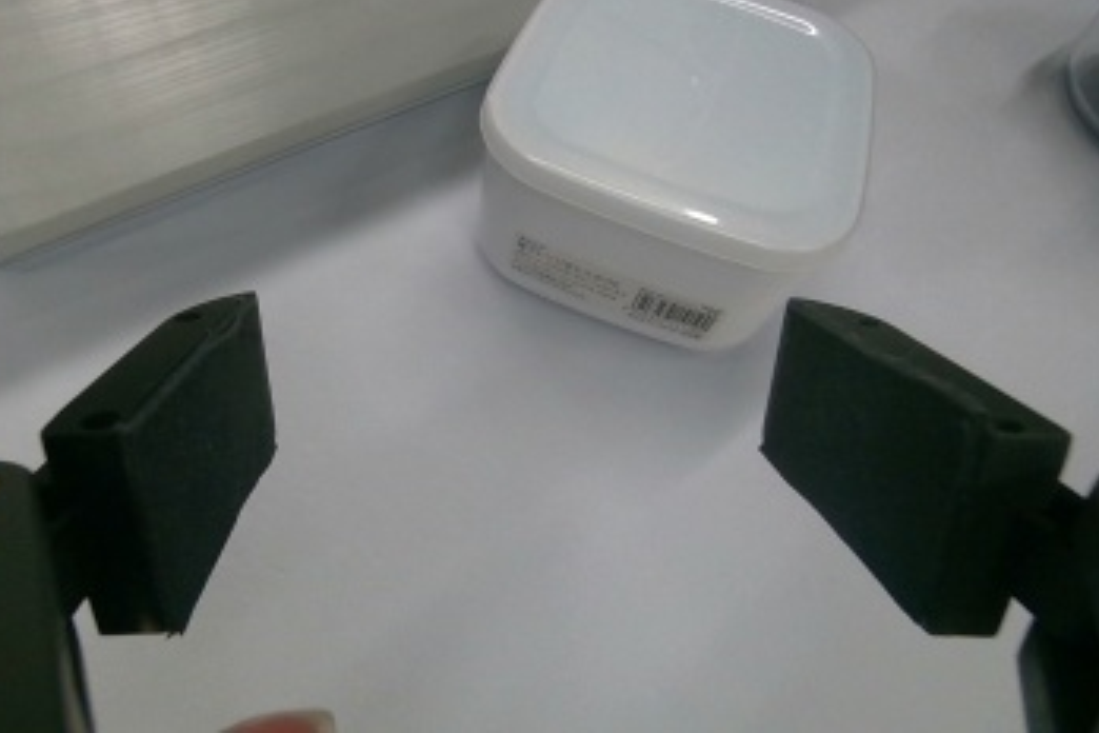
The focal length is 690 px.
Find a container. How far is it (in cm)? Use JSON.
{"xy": [680, 150], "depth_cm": 19.6}
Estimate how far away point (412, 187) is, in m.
0.265
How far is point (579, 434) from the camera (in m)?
0.217
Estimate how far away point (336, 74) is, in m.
0.272
